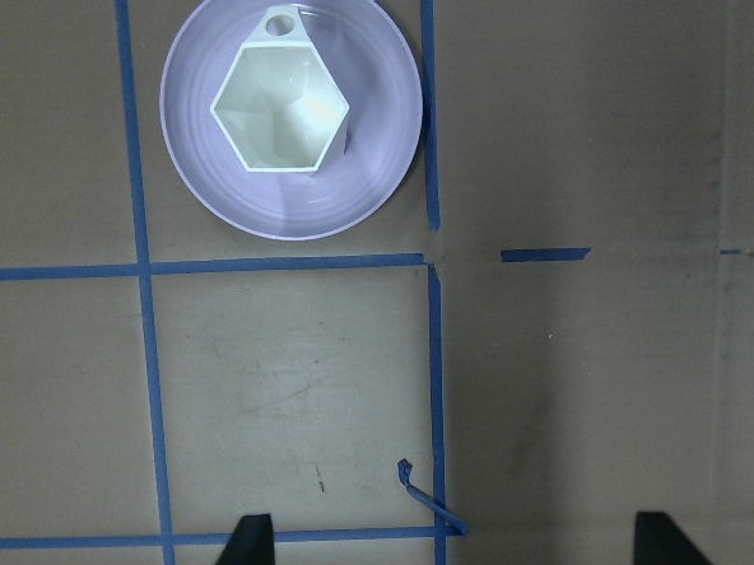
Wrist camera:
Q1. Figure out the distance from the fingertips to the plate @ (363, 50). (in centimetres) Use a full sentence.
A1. The Euclidean distance from the gripper fingertips to the plate @ (363, 50) is 39.8 cm.

